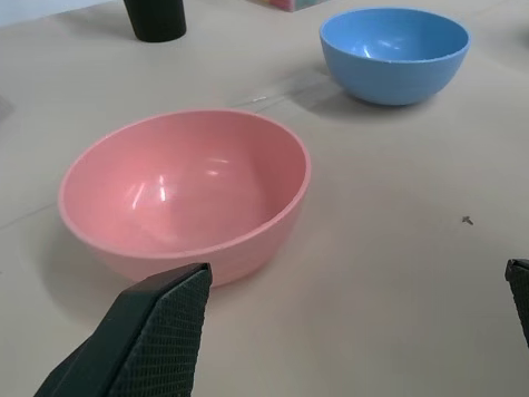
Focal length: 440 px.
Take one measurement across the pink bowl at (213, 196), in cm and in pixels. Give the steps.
Physical span: about 12.8 cm
Endpoints: (60, 188), (301, 202)
Span in the image = sqrt((301 - 60)^2 + (202 - 188)^2) = 241 px
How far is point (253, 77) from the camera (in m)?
0.45
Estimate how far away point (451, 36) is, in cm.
40.1
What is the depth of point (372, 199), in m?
0.31
